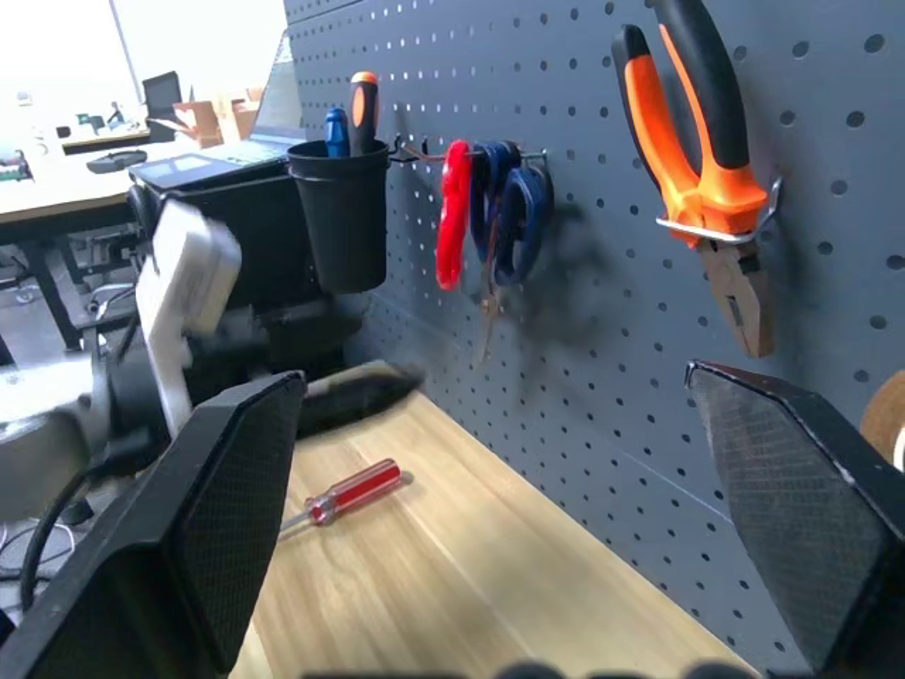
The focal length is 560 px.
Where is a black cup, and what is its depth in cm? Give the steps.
Location: (341, 190)
Endpoints: (338, 159), (338, 292)
Size in the image = 292 - 159 = 133 px
Real size ~ 11.0 cm
Distance from the camera = focal length * real size / size in the image = 560 * 11.0 / 133 = 46.3 cm
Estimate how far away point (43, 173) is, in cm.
138.2
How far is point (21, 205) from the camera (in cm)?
110.5
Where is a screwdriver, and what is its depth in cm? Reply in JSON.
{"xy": [382, 477], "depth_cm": 47.1}
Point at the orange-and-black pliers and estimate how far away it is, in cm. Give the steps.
Location: (721, 201)
Endpoints: (660, 192), (748, 167)
Size in the image = sqrt((748 - 660)**2 + (192 - 167)**2) = 91 px
Real size ~ 3.6 cm
Distance from the camera = focal length * real size / size in the image = 560 * 3.6 / 91 = 22.2 cm
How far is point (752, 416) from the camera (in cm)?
8.5
